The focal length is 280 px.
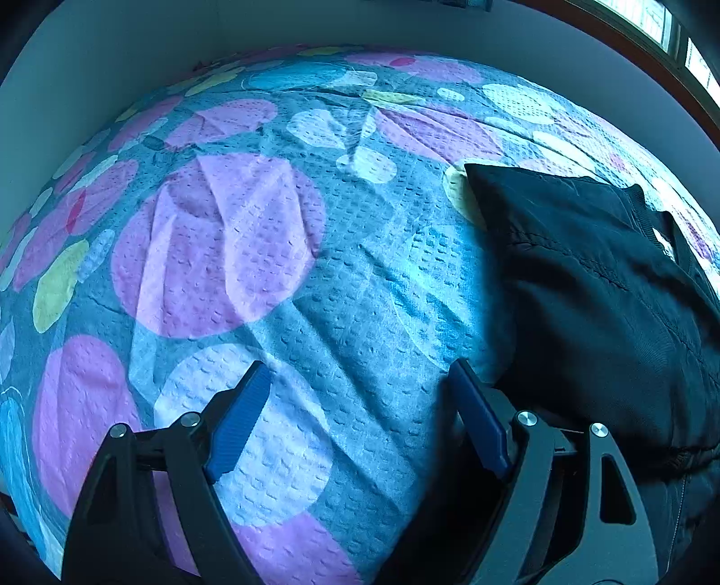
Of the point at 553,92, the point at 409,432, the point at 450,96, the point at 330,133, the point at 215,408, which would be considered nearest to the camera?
the point at 215,408

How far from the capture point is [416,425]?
0.101 meters

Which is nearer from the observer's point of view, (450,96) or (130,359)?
(130,359)

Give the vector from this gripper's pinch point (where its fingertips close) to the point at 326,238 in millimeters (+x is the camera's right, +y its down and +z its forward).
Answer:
(-18, -66, 23)

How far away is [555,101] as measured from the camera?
29.5cm

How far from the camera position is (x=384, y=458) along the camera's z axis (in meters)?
0.094

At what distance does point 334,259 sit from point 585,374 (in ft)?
0.436

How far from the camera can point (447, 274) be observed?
0.467ft

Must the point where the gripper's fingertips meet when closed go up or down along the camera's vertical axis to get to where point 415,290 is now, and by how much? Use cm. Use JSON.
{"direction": "up", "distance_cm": 3.6}

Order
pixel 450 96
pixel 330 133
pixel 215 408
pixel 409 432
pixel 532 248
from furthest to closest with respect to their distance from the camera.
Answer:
1. pixel 450 96
2. pixel 330 133
3. pixel 532 248
4. pixel 409 432
5. pixel 215 408

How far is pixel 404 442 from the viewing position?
97 millimetres

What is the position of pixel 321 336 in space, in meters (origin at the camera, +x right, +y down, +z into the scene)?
(-0.017, 0.019, 0.122)

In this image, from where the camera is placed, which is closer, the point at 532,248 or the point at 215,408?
the point at 215,408

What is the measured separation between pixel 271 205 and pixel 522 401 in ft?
0.582

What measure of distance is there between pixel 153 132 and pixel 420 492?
0.447m

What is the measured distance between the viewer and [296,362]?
0.114 meters

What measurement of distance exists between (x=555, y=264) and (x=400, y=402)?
101 millimetres

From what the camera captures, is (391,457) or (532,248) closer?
(391,457)

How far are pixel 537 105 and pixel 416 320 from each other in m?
0.400

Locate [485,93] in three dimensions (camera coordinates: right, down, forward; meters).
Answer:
(0.173, -0.275, 0.281)

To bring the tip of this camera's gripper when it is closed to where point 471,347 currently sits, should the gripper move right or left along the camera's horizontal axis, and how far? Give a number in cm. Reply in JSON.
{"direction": "right", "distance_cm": 5.2}

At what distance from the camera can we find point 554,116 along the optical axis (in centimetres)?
26.7

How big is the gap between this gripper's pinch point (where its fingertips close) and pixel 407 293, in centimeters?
4.2

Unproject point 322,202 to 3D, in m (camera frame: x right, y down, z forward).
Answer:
(-0.023, -0.057, 0.170)

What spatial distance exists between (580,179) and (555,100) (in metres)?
0.281

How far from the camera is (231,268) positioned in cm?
13.7

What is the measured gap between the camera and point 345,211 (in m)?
0.165
